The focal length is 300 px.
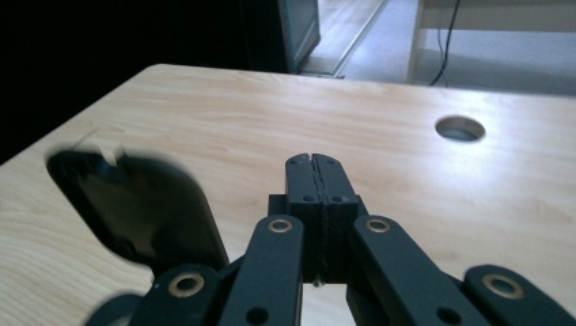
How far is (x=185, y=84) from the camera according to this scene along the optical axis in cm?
50.2

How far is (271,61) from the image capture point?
4.974 feet

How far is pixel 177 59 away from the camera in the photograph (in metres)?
1.160

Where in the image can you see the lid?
(136, 204)

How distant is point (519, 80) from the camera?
1.356 metres

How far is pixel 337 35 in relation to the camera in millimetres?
2168

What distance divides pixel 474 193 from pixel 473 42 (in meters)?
1.813

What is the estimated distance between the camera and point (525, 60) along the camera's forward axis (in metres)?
1.468

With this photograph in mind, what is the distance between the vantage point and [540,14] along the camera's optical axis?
1.012 m

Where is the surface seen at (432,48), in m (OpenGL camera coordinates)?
(0.838, 0.662, -1.696)

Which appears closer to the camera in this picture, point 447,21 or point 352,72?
point 447,21

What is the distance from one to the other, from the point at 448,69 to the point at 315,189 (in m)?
1.711

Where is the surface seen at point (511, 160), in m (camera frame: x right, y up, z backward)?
(0.217, 0.002, -0.284)

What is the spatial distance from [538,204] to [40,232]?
0.473 m

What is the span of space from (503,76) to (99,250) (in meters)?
1.718

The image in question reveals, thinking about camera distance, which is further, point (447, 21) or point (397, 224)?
point (447, 21)

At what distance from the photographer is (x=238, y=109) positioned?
0.422 meters

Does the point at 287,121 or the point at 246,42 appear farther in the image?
the point at 246,42
